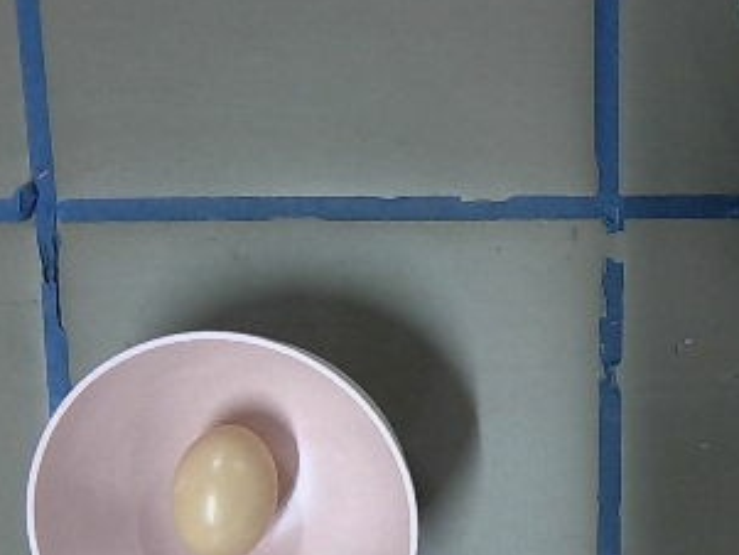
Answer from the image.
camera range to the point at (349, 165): 19.2 in
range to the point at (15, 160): 20.1 in
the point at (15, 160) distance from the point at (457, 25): 7.7 in
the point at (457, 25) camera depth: 18.7 in
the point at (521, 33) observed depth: 18.5 in
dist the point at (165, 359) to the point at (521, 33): 7.6 in
